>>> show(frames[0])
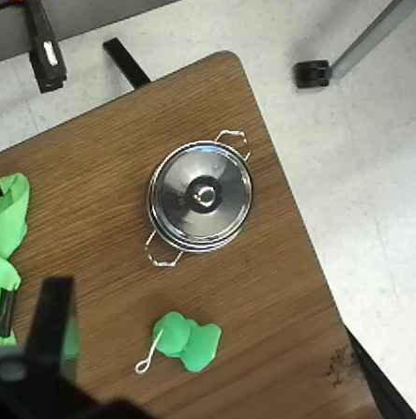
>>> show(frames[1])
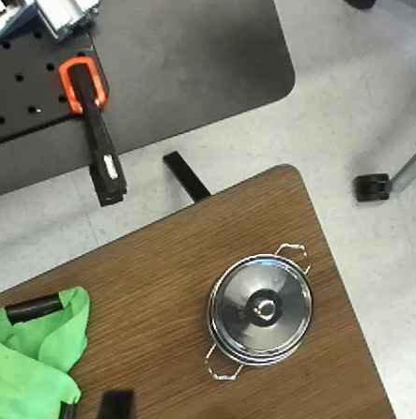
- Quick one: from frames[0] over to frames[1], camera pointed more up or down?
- Up
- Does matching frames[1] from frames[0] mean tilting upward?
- Yes
